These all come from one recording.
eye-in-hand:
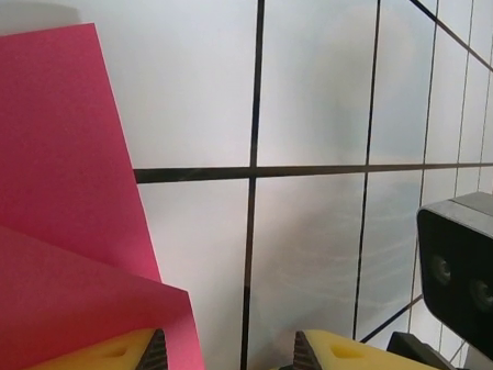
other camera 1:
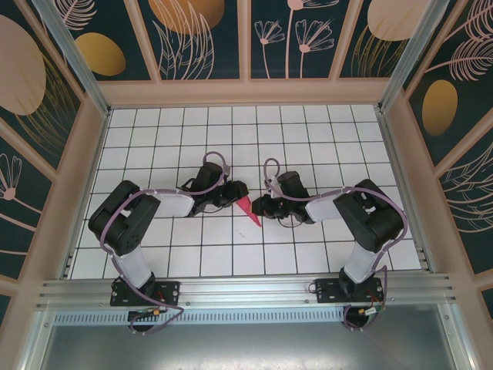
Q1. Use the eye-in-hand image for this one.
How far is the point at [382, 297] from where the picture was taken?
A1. 10.7 in

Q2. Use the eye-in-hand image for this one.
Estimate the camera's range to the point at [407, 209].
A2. 11.5 in

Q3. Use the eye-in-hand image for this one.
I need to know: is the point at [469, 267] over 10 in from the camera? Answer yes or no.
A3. no

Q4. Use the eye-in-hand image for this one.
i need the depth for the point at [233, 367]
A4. 6.1 in

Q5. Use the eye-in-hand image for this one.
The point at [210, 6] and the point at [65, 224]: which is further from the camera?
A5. the point at [210, 6]

